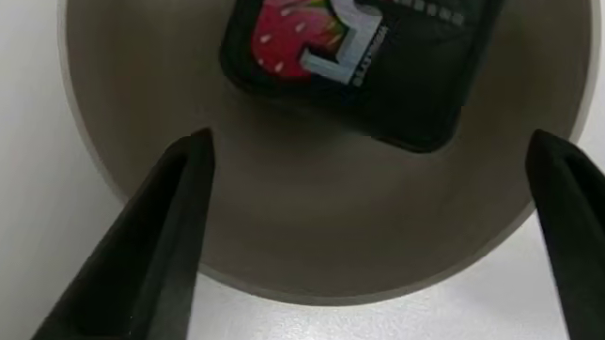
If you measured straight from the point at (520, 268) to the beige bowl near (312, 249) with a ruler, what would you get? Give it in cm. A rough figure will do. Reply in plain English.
Estimated: 9 cm.
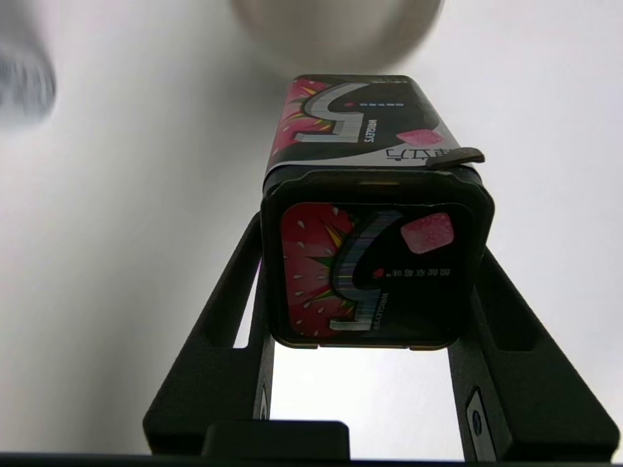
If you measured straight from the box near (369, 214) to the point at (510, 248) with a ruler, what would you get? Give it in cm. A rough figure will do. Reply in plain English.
Estimated: 25 cm.
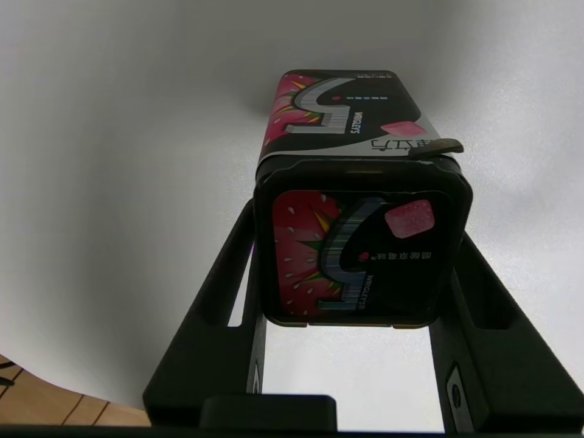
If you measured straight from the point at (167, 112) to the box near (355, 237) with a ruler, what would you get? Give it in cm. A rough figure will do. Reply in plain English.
Estimated: 10 cm.
